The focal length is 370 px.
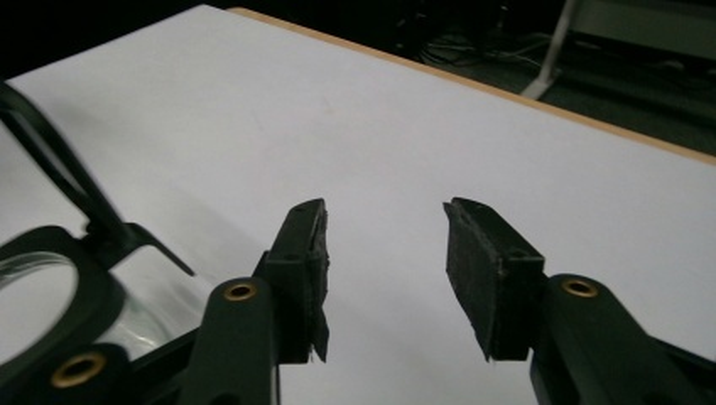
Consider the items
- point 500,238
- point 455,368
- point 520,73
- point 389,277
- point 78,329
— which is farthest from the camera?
point 520,73

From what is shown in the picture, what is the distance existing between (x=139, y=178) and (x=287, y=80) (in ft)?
0.640

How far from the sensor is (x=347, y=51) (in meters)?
0.472

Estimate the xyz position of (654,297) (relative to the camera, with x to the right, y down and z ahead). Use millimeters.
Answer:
(194, 62, 237)

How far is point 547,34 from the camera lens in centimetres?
176.3

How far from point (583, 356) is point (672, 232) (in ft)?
0.987

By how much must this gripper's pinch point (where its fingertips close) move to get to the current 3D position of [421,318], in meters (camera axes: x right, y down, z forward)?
(0.032, 0.067, 0.120)

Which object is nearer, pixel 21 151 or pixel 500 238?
pixel 500 238

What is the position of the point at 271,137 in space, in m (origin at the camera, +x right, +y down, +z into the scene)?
(-0.084, -0.063, 0.356)

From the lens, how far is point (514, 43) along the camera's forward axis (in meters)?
1.790

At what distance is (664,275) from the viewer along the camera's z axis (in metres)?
0.248

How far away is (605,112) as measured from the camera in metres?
1.376

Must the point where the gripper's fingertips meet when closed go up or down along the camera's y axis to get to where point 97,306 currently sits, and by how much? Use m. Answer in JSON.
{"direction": "down", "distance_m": 0.037}

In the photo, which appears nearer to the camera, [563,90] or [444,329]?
[444,329]

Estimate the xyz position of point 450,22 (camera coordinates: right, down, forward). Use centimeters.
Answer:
(47.3, -91.7, 186.6)

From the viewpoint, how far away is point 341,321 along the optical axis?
23.2 cm

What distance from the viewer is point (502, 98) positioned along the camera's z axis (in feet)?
1.285

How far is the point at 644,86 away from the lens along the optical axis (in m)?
1.484

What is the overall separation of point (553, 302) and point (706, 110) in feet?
6.124

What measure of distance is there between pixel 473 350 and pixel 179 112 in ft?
1.182

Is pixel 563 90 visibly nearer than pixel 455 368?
No

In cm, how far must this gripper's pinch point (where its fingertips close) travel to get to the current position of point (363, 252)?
15.6

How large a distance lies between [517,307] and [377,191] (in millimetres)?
237

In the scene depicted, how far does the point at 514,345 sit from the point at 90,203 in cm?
18.3

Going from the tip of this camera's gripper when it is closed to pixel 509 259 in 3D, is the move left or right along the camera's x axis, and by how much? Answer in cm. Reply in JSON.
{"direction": "right", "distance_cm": 1.9}

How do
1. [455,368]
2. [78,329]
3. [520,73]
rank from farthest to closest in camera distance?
1. [520,73]
2. [455,368]
3. [78,329]

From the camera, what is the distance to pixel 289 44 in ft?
1.598
